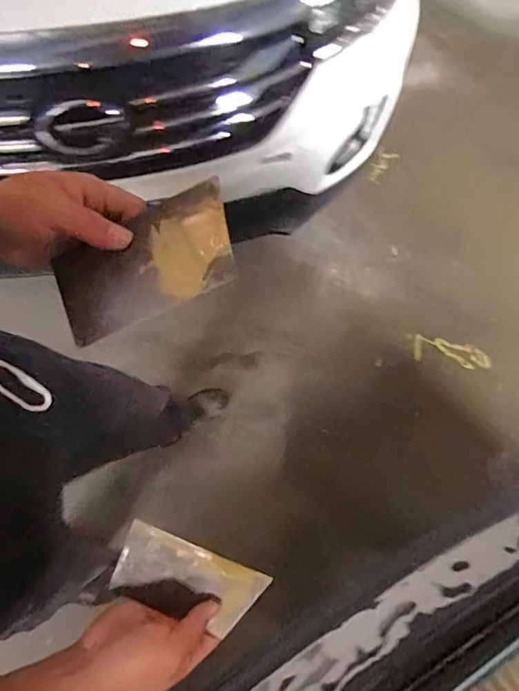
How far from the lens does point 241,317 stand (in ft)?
5.43

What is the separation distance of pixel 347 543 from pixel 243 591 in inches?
37.91

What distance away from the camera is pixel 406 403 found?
4.961 feet

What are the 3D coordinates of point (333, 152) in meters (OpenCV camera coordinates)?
(0.201, -0.527, 1.308)

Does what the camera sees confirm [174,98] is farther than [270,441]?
No

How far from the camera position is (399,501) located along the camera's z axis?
53.60 inches

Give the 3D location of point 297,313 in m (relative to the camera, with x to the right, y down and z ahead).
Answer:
(0.134, -0.112, 1.668)

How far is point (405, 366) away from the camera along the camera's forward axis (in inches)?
62.57

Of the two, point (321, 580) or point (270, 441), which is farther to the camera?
point (270, 441)

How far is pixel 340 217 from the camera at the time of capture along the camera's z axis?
179.4 centimetres

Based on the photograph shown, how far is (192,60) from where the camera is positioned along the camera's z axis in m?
0.96

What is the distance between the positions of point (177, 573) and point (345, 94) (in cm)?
114.9

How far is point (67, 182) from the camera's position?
1.083ft

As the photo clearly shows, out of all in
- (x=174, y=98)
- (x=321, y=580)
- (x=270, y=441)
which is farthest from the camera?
(x=270, y=441)

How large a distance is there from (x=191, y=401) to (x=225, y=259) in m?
1.10

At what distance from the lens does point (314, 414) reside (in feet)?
5.02

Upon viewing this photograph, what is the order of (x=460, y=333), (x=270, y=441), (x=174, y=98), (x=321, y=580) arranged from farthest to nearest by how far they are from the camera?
(x=460, y=333)
(x=270, y=441)
(x=321, y=580)
(x=174, y=98)

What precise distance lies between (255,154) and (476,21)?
184.9 cm

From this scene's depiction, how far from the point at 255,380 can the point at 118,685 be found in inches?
46.40

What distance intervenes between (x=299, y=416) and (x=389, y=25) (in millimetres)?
1082

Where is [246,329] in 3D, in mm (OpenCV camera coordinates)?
(-44, -53, 1635)

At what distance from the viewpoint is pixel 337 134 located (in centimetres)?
126.6

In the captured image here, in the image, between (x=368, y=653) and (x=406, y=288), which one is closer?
(x=368, y=653)
